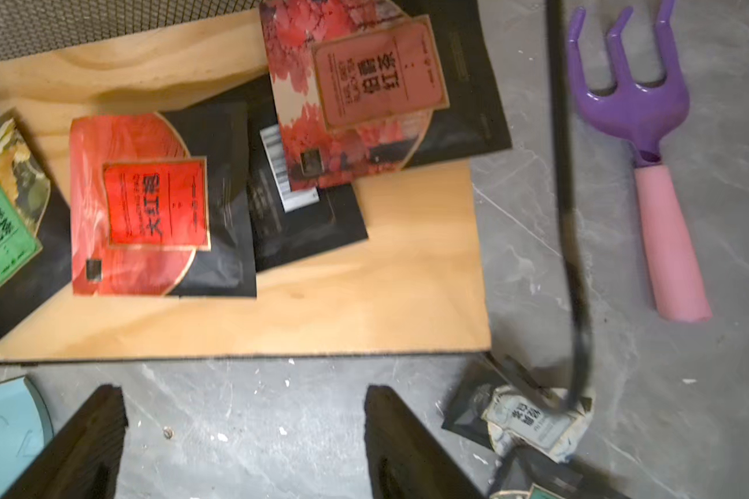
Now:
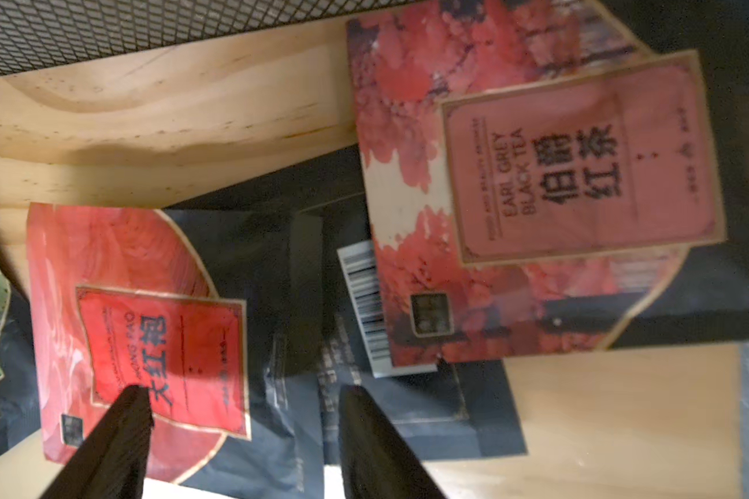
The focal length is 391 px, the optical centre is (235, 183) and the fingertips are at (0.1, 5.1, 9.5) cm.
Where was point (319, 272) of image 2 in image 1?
[247, 138]
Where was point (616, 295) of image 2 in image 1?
[403, 140]
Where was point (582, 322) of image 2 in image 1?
[389, 157]
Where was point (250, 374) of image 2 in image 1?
[209, 204]
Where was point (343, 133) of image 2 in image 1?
[261, 70]
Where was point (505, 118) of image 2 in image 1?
[343, 52]
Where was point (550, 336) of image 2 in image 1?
[373, 166]
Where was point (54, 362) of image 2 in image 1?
[83, 223]
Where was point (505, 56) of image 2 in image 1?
[339, 20]
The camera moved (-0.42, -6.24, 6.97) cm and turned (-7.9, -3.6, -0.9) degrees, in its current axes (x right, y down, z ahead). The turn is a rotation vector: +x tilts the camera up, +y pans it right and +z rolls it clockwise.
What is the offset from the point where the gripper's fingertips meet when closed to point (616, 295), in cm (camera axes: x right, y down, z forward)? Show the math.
Same point in image 1: (403, 140)
Lens distortion: small
With the camera's turn undone = (403, 140) rotated by (7.9, 3.6, 0.9) degrees = (439, 85)
Shift in y = 85 − 295 = -210 px
Pixels from centre = 85 − 183 = -98 px
Depth = (focal length × move down − pixels from centre × move ahead) / shift = (391 × (-6.24) − (-98) × 6.97) / (-210) = (-2439.84 − (-683.06)) / (-210) = -1756.78 / (-210) = 8.4 cm
Right of the camera ≈ 8.2 cm
Down from the camera ≈ 2.2 cm
From the fingertips = (right, down, depth) − fingertips = (8.2, 2.2, 8.4) − (0.1, 5.1, 9.5) = (8.1, -2.9, -1.1) cm
Between the fingers? no
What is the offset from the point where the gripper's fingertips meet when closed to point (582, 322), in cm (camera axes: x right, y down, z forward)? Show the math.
Same point in image 1: (389, 157)
Lens distortion: small
With the camera's turn undone = (389, 157) rotated by (7.9, 3.6, 0.9) degrees = (422, 103)
Shift in y = 103 − 322 = -219 px
Pixels from centre = 103 − 183 = -80 px
Depth = (focal length × move down − pixels from centre × move ahead) / shift = (391 × (-6.24) − (-80) × 6.97) / (-219) = (-2439.84 − (-557.6)) / (-219) = -1882.24 / (-219) = 8.6 cm
Right of the camera ≈ 7.6 cm
Down from the camera ≈ 2.8 cm
From the fingertips = (right, down, depth) − fingertips = (7.6, 2.8, 8.6) − (0.1, 5.1, 9.5) = (7.5, -2.3, -0.9) cm
Between the fingers? no
